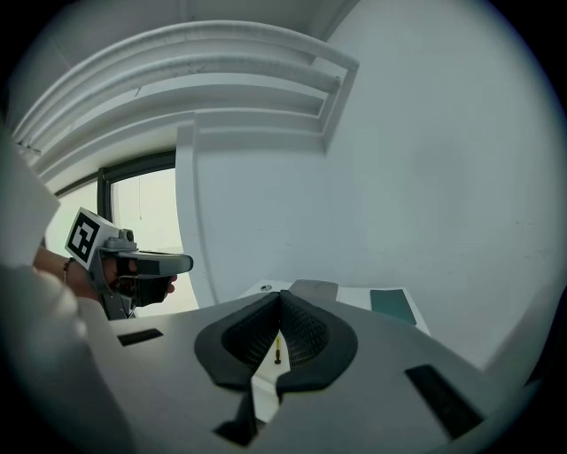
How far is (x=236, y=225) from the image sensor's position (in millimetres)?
776

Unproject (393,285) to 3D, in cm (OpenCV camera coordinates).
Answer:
(58.4, 32.3, 55.5)

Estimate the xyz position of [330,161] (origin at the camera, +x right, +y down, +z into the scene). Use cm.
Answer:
(35.3, -47.8, 93.0)

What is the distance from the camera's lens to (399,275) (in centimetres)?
53.0

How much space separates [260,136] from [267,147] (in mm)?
89

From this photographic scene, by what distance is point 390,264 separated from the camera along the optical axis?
1.903 feet

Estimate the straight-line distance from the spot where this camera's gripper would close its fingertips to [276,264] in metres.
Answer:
0.790

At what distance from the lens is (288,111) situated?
85.9cm

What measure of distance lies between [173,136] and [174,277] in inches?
40.05

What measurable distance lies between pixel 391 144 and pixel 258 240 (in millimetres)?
895

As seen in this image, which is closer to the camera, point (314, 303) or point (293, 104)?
point (314, 303)

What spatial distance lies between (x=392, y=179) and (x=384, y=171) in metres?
0.065

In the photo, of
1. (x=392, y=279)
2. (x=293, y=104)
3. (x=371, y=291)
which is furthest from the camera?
(x=293, y=104)

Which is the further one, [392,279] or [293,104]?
[293,104]

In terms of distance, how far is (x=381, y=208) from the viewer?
1.996 ft

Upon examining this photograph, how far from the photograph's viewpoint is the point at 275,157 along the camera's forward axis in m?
0.842

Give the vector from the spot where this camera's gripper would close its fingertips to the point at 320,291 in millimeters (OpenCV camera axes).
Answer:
(150, 204, 371)

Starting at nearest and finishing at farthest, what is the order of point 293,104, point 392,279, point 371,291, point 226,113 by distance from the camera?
point 371,291, point 392,279, point 226,113, point 293,104

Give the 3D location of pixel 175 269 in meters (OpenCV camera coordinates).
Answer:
(-0.152, 0.062, 0.154)

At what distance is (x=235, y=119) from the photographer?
0.738 metres

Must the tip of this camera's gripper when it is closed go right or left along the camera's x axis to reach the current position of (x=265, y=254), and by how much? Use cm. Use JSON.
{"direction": "left", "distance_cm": 10.8}

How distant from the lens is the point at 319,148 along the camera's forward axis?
0.954 m

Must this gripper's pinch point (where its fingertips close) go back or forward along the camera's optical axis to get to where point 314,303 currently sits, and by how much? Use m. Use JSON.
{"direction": "back", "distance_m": 0.024}

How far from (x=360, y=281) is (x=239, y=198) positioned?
0.942 meters

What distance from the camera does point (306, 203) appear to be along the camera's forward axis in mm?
924

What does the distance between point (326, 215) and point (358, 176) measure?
1.189 feet

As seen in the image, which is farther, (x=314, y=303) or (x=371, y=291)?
(x=371, y=291)
